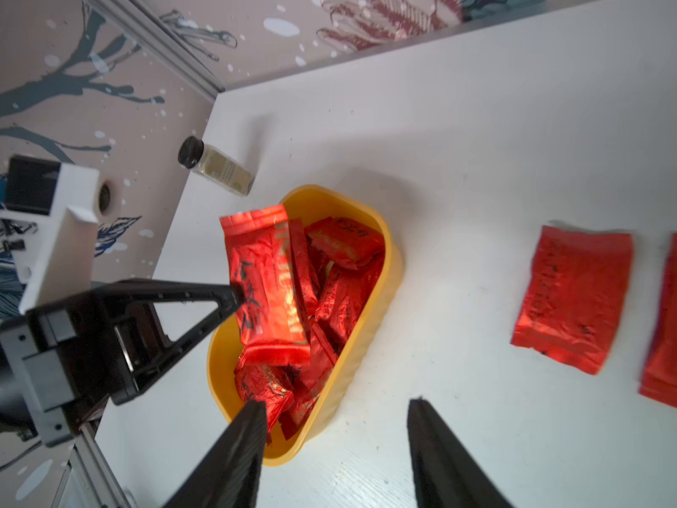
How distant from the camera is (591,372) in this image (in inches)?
8.08

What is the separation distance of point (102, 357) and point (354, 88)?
0.40 meters

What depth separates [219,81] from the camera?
0.65 meters

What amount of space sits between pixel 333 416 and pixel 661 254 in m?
0.30

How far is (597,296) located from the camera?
0.664ft

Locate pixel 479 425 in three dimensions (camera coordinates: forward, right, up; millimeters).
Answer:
(236, 115, -130)

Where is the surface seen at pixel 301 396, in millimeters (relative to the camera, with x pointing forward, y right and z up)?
(287, -38, -133)

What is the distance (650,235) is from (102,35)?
0.80 m

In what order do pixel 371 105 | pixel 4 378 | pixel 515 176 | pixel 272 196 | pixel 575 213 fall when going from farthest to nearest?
pixel 272 196, pixel 371 105, pixel 515 176, pixel 575 213, pixel 4 378

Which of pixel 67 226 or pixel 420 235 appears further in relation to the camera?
pixel 420 235

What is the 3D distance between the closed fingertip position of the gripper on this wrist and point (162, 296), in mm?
141

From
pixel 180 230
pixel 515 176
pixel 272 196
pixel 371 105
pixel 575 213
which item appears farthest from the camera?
pixel 180 230

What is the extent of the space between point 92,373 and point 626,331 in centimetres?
34.4

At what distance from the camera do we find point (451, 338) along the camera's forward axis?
10.34 inches

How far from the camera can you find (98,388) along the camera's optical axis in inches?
6.31

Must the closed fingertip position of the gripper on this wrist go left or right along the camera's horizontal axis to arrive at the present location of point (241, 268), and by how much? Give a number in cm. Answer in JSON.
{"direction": "left", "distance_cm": 6.8}

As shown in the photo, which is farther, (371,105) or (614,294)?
(371,105)

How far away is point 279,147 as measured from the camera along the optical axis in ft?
1.52

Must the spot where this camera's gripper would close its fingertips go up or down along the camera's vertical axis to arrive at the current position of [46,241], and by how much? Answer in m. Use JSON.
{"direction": "up", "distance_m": 0.056}

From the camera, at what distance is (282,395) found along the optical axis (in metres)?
0.28

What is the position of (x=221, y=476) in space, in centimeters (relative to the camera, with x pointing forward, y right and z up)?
(6.7, -2.8, -4.9)

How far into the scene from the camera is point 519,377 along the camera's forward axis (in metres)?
0.23

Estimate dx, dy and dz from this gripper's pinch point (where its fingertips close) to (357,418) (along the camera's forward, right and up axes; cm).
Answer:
(19.5, 2.0, -10.6)

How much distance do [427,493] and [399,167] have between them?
30.6 cm

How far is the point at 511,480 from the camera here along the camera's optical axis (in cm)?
21.7

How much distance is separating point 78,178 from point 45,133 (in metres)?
0.48

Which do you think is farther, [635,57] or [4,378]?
[635,57]
